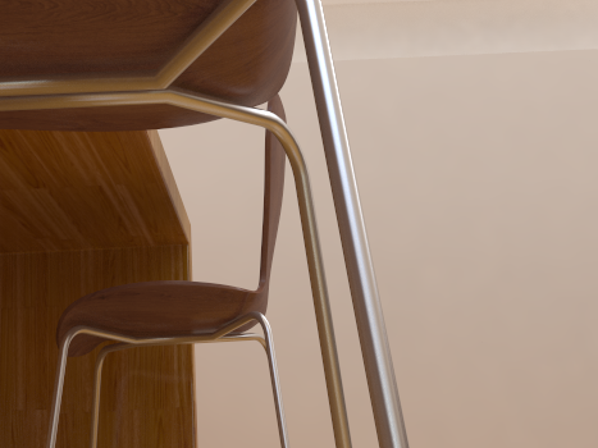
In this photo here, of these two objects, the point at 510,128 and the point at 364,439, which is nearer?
the point at 364,439

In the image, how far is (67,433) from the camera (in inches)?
79.8

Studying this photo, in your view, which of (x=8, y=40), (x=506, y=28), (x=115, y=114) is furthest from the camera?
(x=506, y=28)

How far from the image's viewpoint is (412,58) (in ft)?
9.90

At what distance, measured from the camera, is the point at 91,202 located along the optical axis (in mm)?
1791

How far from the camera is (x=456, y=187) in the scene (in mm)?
2935

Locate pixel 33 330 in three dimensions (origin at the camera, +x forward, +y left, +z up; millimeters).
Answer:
(2069, 481, -194)

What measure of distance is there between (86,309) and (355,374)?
1286 mm

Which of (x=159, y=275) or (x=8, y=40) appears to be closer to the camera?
(x=8, y=40)

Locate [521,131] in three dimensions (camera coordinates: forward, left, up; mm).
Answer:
(2972, -585, 244)

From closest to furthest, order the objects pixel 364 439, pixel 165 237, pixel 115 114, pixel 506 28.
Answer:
pixel 115 114 < pixel 165 237 < pixel 364 439 < pixel 506 28

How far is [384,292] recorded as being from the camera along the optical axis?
287 centimetres

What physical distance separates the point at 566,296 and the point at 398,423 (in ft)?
8.18

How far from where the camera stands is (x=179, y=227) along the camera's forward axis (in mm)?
1981

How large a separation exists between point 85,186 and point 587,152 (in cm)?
166

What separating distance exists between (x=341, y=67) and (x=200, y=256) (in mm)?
629

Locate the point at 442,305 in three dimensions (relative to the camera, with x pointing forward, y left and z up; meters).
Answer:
(2.86, -0.36, -0.20)

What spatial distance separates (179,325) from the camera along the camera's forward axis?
1.72 metres

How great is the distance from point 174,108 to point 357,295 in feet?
1.07

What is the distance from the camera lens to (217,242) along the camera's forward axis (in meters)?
2.89

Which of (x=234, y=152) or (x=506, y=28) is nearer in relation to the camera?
(x=234, y=152)

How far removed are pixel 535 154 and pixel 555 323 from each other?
0.44 meters

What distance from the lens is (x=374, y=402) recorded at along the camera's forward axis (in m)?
0.47
